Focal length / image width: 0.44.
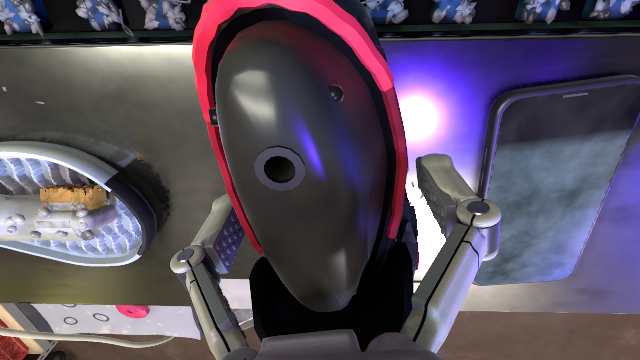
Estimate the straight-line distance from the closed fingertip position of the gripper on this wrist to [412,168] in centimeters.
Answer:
8.6

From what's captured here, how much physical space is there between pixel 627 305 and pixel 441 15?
29.7 cm

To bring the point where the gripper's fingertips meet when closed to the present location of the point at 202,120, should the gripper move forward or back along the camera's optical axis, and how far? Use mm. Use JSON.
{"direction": "forward", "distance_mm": 51}

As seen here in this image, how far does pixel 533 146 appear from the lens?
6.73 inches

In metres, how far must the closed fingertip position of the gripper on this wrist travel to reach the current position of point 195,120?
0.104

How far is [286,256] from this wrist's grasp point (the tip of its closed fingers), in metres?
0.052

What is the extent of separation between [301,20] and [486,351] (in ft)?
6.840

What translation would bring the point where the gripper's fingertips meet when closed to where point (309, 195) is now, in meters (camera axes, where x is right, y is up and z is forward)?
(-0.006, 0.003, -0.060)

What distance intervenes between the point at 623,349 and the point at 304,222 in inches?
94.90

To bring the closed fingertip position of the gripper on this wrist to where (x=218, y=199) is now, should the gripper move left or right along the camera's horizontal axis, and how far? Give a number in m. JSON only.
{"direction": "left", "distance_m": 0.050}

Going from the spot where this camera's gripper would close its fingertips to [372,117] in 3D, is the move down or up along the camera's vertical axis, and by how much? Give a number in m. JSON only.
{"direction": "up", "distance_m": 0.026}

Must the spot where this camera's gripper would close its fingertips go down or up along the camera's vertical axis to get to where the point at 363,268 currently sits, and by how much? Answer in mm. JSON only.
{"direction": "down", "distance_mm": 22}

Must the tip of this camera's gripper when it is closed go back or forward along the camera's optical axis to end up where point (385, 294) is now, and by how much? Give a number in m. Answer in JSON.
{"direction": "back", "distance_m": 0.025}

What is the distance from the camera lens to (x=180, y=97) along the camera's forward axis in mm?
173

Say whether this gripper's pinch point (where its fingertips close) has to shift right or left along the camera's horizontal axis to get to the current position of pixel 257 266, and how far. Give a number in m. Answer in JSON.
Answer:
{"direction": "left", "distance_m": 0.027}

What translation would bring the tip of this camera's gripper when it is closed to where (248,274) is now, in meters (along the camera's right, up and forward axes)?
(-0.065, -0.074, 0.122)

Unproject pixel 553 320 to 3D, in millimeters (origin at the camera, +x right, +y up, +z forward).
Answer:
(1175, -707, 1478)

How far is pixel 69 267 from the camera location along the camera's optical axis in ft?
0.836

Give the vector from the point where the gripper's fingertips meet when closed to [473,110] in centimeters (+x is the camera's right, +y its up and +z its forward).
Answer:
(8.6, 4.7, 4.2)

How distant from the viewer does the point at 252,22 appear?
6.9 cm
